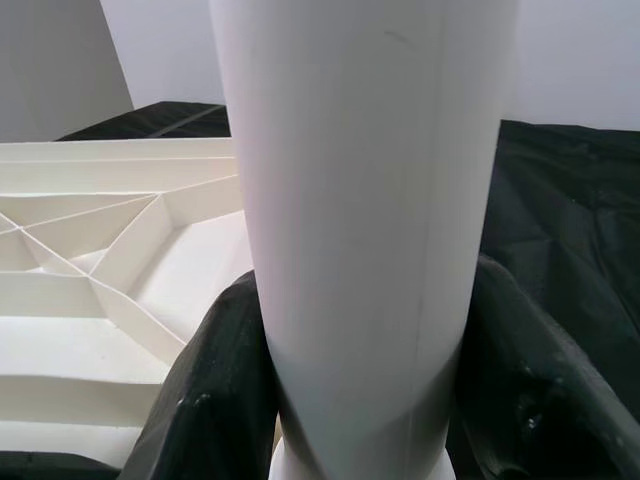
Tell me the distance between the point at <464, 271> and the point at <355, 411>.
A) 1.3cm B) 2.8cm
B
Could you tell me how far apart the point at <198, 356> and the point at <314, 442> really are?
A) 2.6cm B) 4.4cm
A
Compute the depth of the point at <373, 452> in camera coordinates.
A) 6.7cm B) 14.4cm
A
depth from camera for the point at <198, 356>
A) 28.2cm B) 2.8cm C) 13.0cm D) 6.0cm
D
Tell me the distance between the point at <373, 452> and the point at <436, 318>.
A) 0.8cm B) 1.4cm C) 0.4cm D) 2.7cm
D
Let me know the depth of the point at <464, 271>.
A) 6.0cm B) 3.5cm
A
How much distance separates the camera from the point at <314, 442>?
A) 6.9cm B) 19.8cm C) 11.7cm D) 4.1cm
A
